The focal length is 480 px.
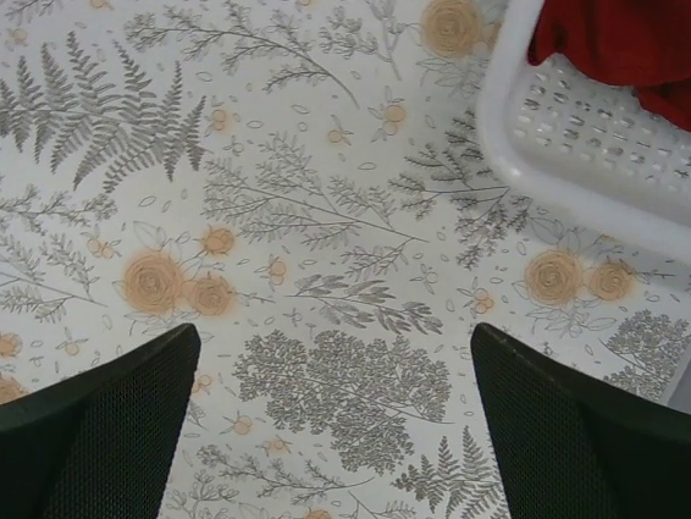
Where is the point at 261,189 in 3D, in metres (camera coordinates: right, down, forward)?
(-0.057, -0.047, 0.326)

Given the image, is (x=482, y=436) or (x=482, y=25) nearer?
(x=482, y=25)

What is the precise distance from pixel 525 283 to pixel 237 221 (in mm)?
204

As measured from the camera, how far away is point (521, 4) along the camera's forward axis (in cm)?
21.2

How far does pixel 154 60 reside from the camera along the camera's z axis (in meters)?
0.315

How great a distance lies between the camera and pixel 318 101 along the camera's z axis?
319mm

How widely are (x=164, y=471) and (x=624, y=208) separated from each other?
0.727ft

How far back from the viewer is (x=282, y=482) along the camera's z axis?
0.351 metres

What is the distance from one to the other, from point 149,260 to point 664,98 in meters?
0.352

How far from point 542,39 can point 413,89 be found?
81 mm

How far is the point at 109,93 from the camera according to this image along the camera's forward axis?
1.041 feet

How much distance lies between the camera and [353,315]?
33.7cm

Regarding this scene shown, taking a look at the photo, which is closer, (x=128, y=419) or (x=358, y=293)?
(x=128, y=419)

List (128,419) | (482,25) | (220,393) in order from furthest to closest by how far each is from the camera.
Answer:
(220,393) > (482,25) > (128,419)

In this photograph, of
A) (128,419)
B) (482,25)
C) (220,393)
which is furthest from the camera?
(220,393)

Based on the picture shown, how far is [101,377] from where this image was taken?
98 millimetres

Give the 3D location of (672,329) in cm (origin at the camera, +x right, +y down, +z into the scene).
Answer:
(23.3, 5.0, 34.0)

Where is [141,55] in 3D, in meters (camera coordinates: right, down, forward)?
(-0.135, -0.134, 0.315)

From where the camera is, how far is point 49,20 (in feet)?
1.022

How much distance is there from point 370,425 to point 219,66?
0.884ft

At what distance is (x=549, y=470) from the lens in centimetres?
9.5

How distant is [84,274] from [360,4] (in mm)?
261
